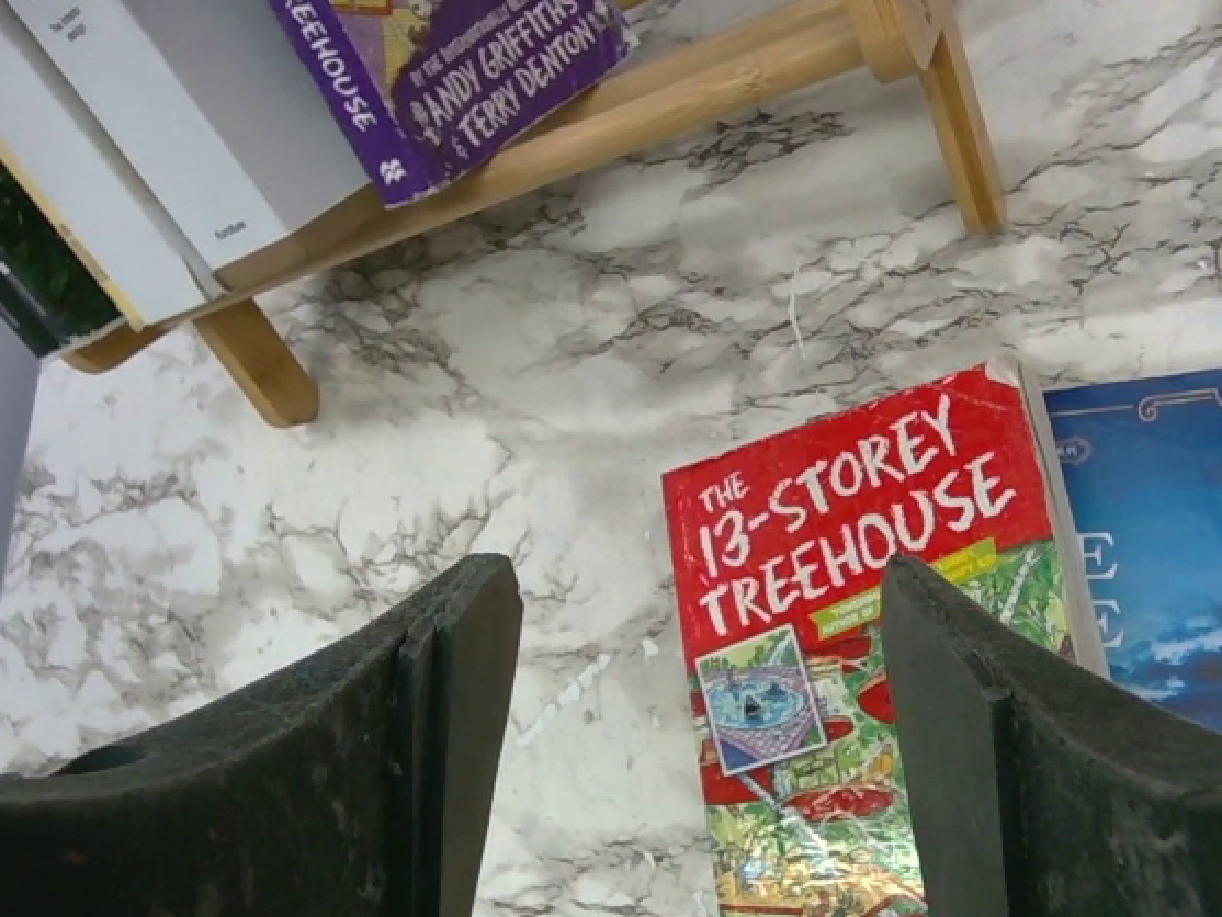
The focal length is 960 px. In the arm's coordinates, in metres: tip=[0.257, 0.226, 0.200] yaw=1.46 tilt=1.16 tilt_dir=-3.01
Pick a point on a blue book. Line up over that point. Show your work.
Blue book: at (1185, 442)
Spot straight below the gripper: (992, 626)
Offset right in the image ≈ 0.064 m
Offset up in the image ≈ 0.046 m
Image right, in the arm's axes = (cos(yaw), sin(yaw)) = (cos(1.46), sin(1.46)) = (0.111, 0.994)
Image up, in the arm's axes = (-sin(yaw), cos(yaw)) = (-0.994, 0.111)
Move = offset right · image right + offset up · image up = 0.064 · (0.111, 0.994) + 0.046 · (-0.994, 0.111) = (-0.039, 0.069) m
New position = tip + move = (0.257, 0.226) + (-0.039, 0.069) = (0.218, 0.295) m
Distance to move = √((-0.039)² + 0.069²) = 0.079 m
Lined up already (within 0.02 m)? 0.079 ≥ 0.02, so no
